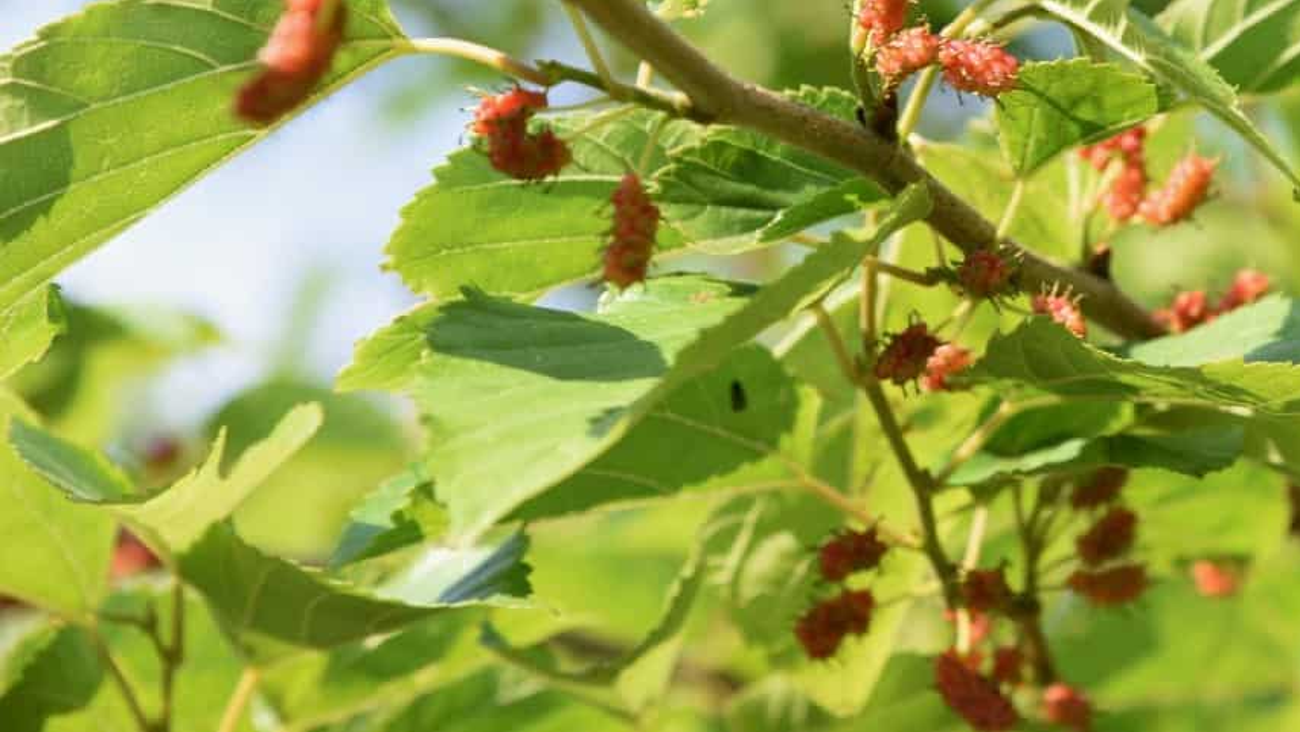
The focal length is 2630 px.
1. How far is the young pale green leaf near (x=1270, y=365) from me, looking through this camera?
0.446 m
2. Length of the straight line joining the young pale green leaf near (x=1270, y=365) and the tree branch near (x=602, y=8)?
0.128 m
3. What's the camera depth reading for the red mulberry near (x=630, y=234)?
0.458 m
4. Is it more than 0.6 m from the camera to the tree branch near (x=602, y=8)?
No
